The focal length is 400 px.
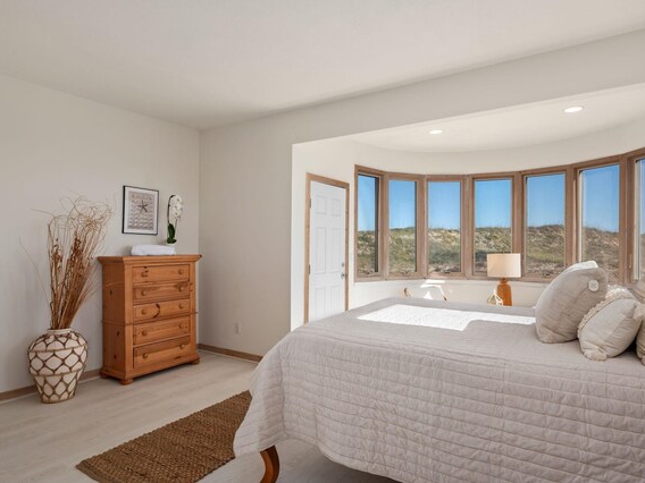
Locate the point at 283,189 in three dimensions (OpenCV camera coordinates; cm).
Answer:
(-41, -54, 417)

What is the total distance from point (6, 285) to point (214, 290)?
1964 mm

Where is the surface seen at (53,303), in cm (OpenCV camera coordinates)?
(-225, 52, 335)

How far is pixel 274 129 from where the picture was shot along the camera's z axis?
4.25m

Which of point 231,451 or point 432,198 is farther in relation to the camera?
point 432,198

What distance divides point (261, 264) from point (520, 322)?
2.70 meters

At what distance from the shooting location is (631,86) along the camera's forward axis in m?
2.59

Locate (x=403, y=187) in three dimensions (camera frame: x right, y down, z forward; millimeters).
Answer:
(1207, -800, 5911)

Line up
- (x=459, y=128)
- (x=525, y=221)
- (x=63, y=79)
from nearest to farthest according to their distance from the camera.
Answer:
(x=63, y=79) → (x=459, y=128) → (x=525, y=221)

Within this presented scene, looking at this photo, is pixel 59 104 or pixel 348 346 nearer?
pixel 348 346

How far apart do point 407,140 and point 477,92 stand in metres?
2.10

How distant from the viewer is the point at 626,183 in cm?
447

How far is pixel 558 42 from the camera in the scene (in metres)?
2.67

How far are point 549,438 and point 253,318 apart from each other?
3.34m

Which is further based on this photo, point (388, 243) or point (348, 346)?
point (388, 243)

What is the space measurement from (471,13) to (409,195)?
3676mm

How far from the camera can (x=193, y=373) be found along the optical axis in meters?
3.90

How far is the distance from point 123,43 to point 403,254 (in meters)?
4.34

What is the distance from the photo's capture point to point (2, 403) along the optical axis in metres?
3.19

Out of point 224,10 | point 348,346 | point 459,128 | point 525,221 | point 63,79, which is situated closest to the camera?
point 348,346

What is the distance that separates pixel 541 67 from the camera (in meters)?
2.84

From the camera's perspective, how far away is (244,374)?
12.7 ft

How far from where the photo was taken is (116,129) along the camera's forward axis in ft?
13.3
